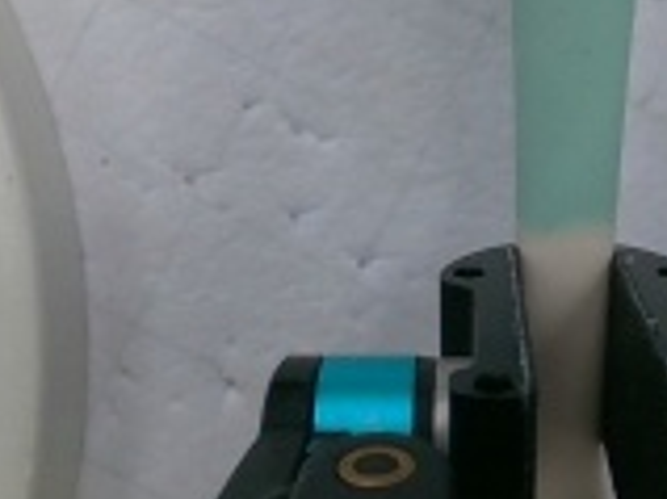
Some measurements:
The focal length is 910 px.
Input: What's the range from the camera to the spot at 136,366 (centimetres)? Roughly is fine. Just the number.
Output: 13
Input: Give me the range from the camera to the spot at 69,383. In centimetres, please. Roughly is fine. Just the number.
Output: 13
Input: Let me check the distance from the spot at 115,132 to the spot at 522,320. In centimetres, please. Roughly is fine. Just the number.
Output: 7
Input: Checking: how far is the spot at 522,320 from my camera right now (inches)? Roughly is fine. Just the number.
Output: 3
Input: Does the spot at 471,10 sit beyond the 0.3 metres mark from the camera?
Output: no
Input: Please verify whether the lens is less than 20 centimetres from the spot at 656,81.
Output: yes
